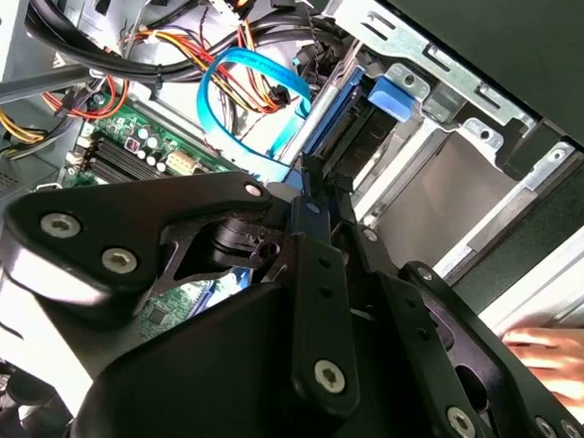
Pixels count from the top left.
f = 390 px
Depth of the point at (520, 117) from the viewer?
1: 6.1 centimeters 2: 1.3 centimeters 3: 13.4 centimeters 4: 2.8 centimeters

3

Depth of the point at (422, 163) from the viewer?
1: 45.0 centimeters 2: 65.2 centimeters 3: 94.4 centimeters 4: 31.0 centimeters

4

Depth of the point at (18, 1) from the viewer?
1: 30.8 centimeters 2: 14.3 centimeters 3: 6.6 centimeters 4: 3.1 centimeters

2

Depth of the point at (326, 338) from the viewer?
1: 4.3 centimeters 2: 7.1 centimeters 3: 11.9 centimeters

2

Depth of the point at (39, 362) from the viewer?
1: 14.9 centimeters 2: 7.1 centimeters

2

Depth of the point at (223, 103) from the viewer?
1: 27.7 centimeters 2: 6.0 centimeters 3: 2.8 centimeters 4: 12.9 centimeters

1

How far is the point at (248, 65) from where the picture was taken?
1: 68.5 centimeters 2: 18.4 centimeters 3: 132.3 centimeters 4: 35.5 centimeters

2

